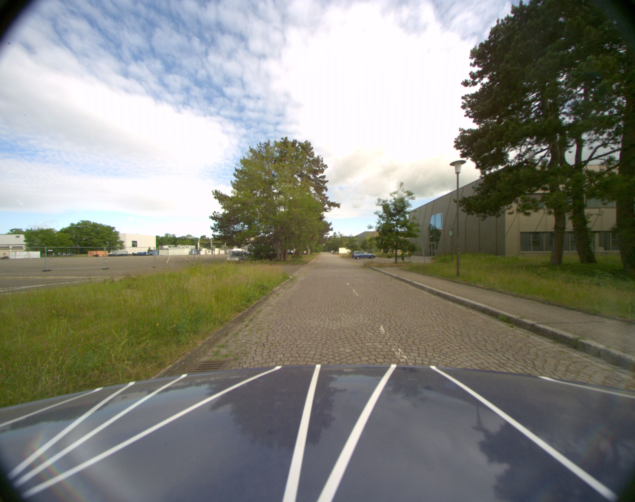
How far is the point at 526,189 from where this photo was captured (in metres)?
9.98

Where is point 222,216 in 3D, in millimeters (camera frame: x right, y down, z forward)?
(-13292, -5102, 30839)

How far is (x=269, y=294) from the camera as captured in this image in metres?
8.58

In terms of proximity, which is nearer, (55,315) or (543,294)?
(55,315)

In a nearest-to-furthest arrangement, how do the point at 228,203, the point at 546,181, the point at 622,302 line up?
the point at 622,302 → the point at 546,181 → the point at 228,203

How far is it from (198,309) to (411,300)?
6.34 metres

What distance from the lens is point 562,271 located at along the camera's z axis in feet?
37.9

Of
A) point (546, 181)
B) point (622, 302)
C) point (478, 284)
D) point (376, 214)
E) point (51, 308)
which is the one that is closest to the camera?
point (51, 308)

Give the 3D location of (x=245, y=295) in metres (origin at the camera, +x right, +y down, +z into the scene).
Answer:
(-2.29, 1.31, 6.99)

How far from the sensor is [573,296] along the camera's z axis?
666 cm

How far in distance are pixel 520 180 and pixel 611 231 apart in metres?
3.65

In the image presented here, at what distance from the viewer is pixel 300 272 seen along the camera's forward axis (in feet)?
58.9

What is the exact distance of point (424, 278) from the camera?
478 inches

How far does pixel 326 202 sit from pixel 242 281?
31737 mm

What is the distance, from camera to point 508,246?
23418 millimetres

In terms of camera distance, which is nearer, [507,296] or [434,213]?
[507,296]

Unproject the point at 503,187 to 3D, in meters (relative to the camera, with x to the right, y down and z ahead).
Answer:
(9.04, -3.22, 10.90)

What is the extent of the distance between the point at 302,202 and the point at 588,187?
19.2 meters

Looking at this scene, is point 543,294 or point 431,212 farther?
point 431,212

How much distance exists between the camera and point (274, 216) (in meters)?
27.0

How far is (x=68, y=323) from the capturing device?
4205mm

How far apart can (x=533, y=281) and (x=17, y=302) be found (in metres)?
15.5

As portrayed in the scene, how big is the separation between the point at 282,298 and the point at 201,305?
140 inches
